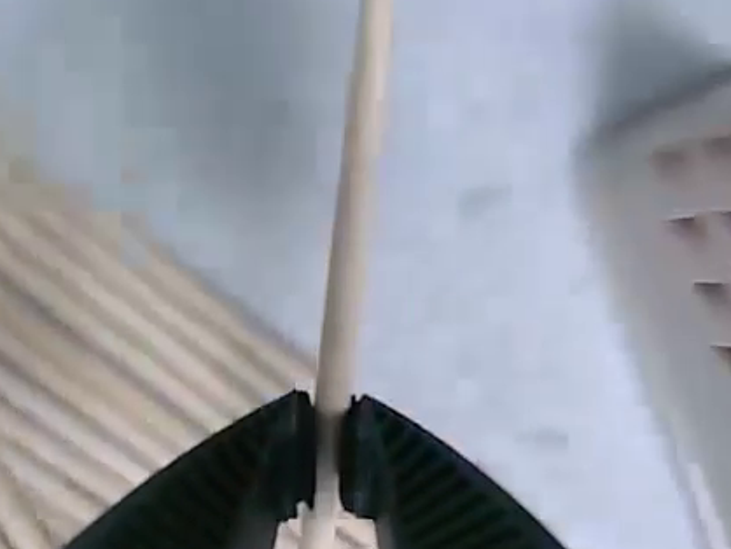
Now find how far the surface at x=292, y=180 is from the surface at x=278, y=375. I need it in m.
approx. 0.046 metres

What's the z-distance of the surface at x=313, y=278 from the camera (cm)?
approx. 18.6 centimetres

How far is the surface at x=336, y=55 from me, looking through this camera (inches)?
approx. 7.3 inches

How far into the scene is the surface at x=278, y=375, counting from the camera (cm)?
approx. 18.4 centimetres

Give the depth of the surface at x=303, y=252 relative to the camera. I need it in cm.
approx. 18.5 centimetres

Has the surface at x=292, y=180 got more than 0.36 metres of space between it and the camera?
no

